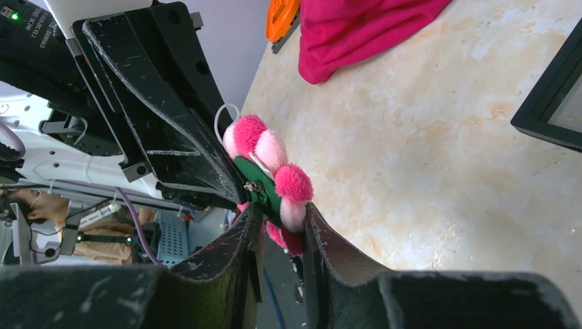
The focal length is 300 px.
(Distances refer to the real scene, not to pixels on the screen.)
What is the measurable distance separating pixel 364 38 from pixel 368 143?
0.115 meters

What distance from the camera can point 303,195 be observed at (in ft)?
0.389

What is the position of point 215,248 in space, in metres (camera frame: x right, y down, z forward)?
(-0.022, 0.024, 0.087)

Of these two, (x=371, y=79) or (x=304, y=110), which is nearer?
(x=371, y=79)

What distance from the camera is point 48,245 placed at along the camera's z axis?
81.6 cm

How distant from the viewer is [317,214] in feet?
0.396

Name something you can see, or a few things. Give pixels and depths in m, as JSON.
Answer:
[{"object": "brooch", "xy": [274, 164], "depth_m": 0.120}]

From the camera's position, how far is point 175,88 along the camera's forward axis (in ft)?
0.572

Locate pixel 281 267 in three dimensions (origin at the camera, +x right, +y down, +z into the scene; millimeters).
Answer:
(-13, 134, 393)

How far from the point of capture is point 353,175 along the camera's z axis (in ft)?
1.044

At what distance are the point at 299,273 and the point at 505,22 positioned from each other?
1.012 ft

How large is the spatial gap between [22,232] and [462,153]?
0.884m

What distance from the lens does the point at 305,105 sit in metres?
0.451

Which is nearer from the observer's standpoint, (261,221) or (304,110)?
(261,221)

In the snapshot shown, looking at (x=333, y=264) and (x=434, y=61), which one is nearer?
(x=333, y=264)

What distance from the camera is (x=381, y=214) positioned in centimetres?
27.0

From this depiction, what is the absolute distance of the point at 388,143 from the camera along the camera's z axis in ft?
0.931

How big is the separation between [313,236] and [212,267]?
0.123 ft
